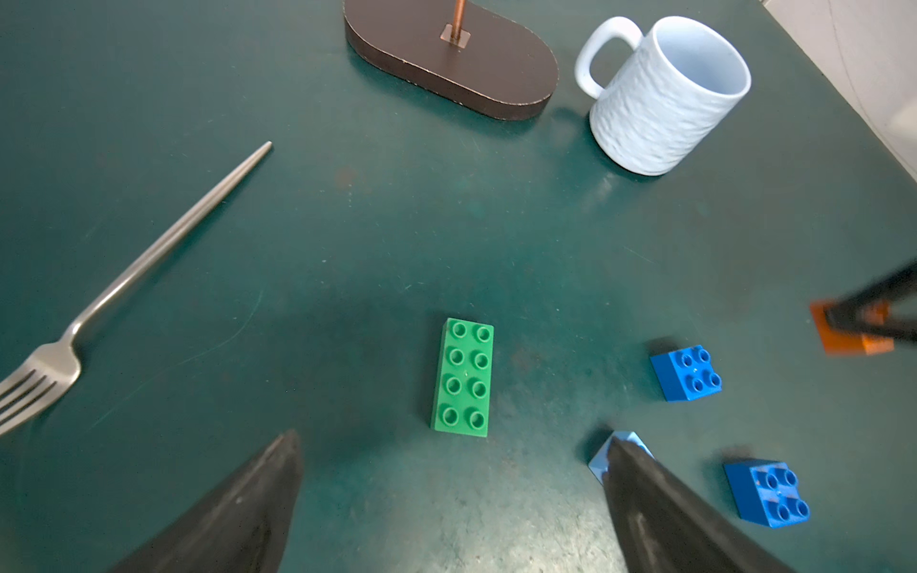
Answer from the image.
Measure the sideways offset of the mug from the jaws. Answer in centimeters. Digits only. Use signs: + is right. 17.1
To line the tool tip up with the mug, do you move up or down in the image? up
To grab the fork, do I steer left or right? left
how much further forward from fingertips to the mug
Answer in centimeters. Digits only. 23.1
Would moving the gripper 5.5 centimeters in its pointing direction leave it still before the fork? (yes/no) Yes
